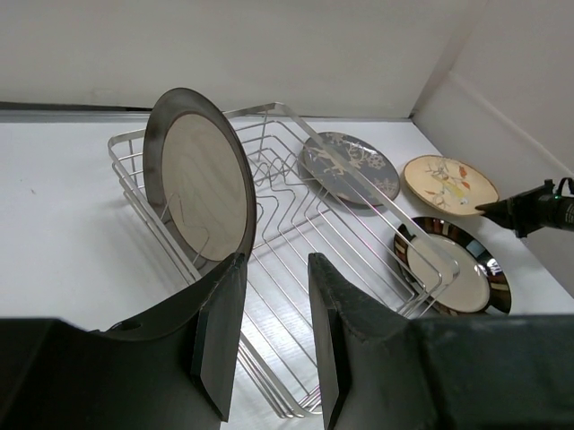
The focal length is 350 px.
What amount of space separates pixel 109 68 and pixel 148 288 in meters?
0.39

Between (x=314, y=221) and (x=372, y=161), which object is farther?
(x=372, y=161)

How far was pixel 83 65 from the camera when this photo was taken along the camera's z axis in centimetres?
56.5

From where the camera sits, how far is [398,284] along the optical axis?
1.834 feet

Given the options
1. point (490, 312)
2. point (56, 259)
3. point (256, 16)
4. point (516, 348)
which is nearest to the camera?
point (516, 348)

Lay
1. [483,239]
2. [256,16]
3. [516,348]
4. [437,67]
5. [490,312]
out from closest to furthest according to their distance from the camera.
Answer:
[516,348], [490,312], [256,16], [483,239], [437,67]

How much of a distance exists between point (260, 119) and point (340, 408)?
0.73 metres

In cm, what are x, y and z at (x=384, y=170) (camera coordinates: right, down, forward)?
(19.9, -10.4, 73.6)

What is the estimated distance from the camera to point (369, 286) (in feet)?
1.78

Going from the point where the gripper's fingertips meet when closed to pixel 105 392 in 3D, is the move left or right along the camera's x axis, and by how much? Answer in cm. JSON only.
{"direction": "left", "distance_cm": 1.8}

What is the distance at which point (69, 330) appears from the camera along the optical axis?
0.04m

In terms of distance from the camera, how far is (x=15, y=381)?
0.03 metres

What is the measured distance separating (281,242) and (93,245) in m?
0.26

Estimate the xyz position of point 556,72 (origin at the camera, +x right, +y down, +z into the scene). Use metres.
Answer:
(0.536, -0.298, 0.698)

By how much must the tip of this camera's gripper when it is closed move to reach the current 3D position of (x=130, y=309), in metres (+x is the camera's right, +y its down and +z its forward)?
(-0.182, 0.089, 0.262)

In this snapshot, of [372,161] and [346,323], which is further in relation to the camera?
[372,161]

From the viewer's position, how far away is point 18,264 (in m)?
0.41

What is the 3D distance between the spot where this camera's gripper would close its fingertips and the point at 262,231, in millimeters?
403

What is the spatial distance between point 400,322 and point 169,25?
0.64 metres

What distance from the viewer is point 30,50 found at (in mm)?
520

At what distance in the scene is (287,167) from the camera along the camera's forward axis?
0.67 meters

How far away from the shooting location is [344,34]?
719mm

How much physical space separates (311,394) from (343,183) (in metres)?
0.40

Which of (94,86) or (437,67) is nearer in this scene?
(94,86)

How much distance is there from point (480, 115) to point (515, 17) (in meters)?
0.21

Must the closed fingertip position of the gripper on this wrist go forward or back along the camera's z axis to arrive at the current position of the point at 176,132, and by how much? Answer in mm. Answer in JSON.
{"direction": "forward", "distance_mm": 254}

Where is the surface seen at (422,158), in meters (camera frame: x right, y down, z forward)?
(0.306, -0.143, 0.803)
